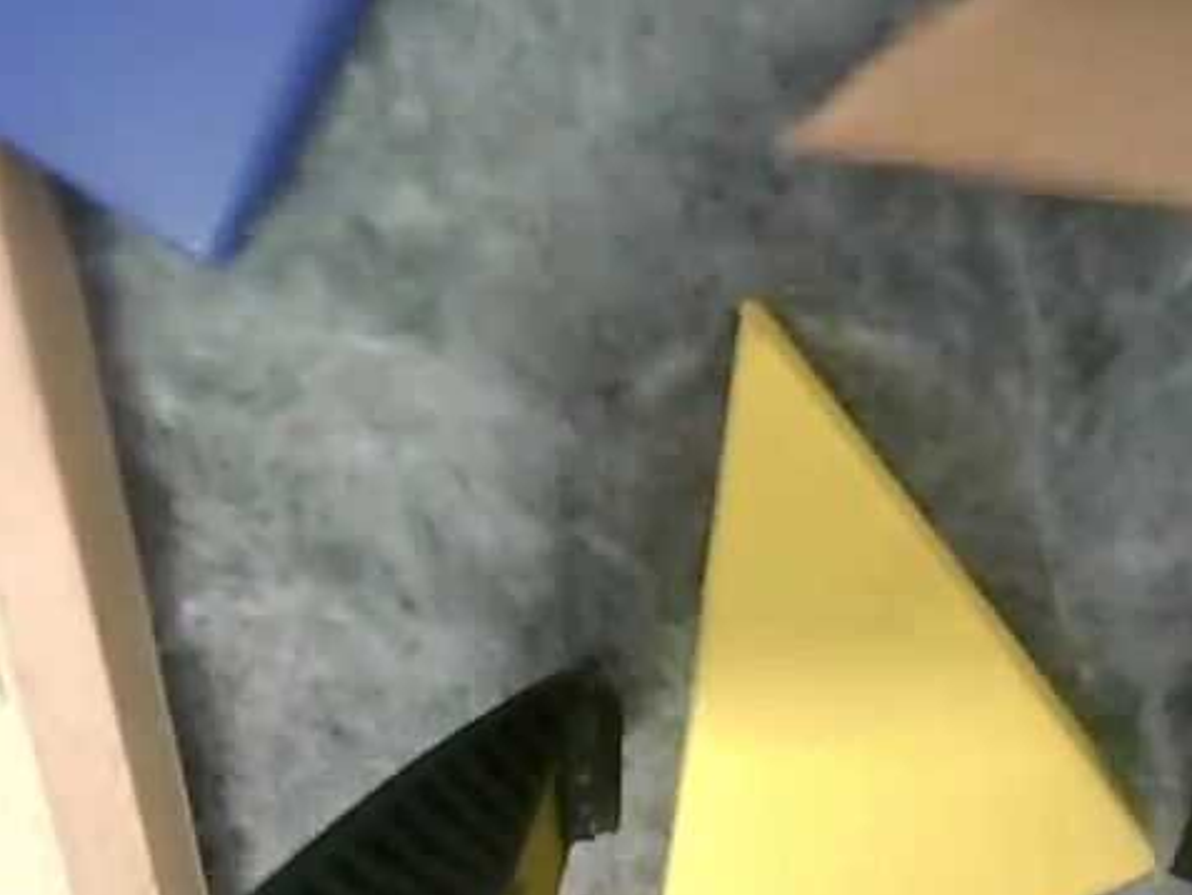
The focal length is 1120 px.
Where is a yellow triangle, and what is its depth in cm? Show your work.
Position in the image: (900, 803)
Opposite edges: (693, 703), (1096, 758)
Size in pixels = sqrt((1096 - 693)**2 + (758 - 703)**2) = 407 px
Actual size ~ 4.0 cm
Depth = focal length * actual size / size in pixels = 1120 * 4.0 / 407 = 11.0 cm
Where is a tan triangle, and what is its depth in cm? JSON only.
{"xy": [1100, 76], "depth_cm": 8.1}
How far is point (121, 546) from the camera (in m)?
0.107
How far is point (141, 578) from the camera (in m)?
0.111
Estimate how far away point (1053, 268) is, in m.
0.097
